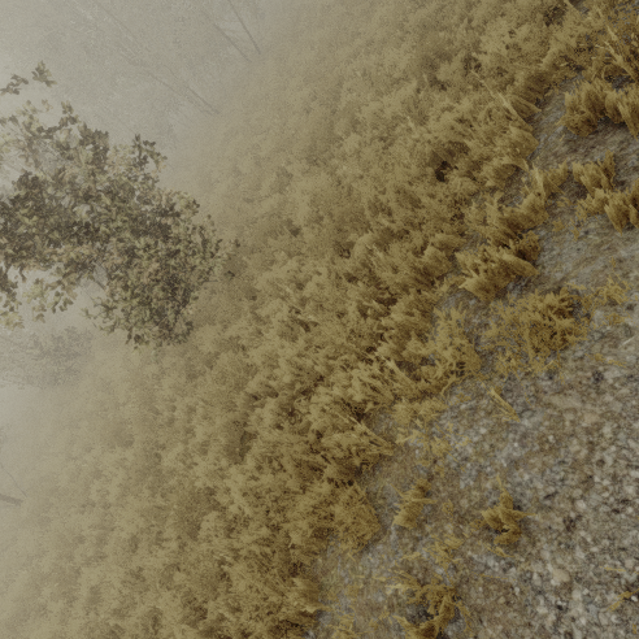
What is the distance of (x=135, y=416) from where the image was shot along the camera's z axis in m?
8.10

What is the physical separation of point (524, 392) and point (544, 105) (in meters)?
3.45

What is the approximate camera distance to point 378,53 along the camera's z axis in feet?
30.2

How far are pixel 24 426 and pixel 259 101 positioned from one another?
15.6m

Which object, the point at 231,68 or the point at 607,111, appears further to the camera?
the point at 231,68

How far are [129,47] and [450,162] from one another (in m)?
20.6

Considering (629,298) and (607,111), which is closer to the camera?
(629,298)

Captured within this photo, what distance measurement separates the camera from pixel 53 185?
613 centimetres

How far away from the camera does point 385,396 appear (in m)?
4.25

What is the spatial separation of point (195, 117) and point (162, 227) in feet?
76.1

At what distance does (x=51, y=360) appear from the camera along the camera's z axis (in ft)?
44.8

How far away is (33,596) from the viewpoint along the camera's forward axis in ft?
23.5

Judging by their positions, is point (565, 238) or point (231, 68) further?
point (231, 68)

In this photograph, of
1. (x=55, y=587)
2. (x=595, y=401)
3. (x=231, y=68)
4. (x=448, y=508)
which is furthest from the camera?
(x=231, y=68)

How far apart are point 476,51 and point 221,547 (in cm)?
766

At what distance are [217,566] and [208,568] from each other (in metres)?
0.26

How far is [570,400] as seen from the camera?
3042 millimetres

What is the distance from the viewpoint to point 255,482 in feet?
14.3

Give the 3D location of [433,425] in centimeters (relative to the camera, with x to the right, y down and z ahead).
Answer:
(97, 93, 369)

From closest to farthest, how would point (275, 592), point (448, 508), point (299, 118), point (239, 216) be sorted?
point (448, 508)
point (275, 592)
point (239, 216)
point (299, 118)

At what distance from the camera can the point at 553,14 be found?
5.83 meters

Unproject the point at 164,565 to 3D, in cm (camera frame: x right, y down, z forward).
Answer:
(-203, 320, 518)

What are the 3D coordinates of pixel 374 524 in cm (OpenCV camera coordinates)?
(45, 173, 351)
